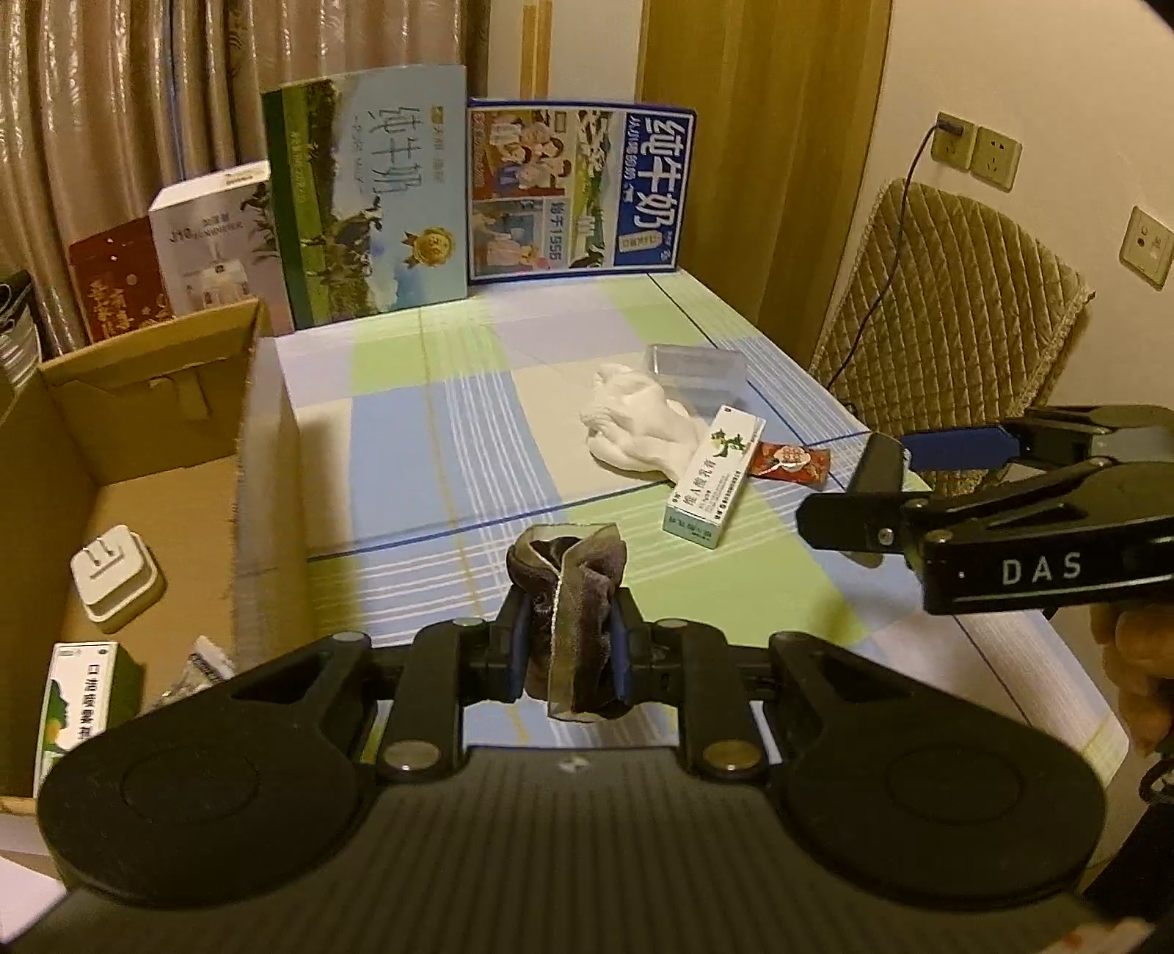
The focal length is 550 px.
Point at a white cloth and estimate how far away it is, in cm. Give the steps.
Position in the image: (637, 428)
Edge pixels: (590, 404), (697, 447)
Size in the image = √((697 - 590)² + (447 - 404)²) = 115 px
Actual size ≈ 8.6 cm
Depth = focal length × actual size / size in the image = 550 × 8.6 / 115 = 41.1 cm
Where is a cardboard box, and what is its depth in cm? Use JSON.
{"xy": [165, 432], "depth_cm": 34.3}
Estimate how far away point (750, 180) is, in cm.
75.8
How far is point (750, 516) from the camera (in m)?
0.381
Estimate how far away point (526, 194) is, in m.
0.574
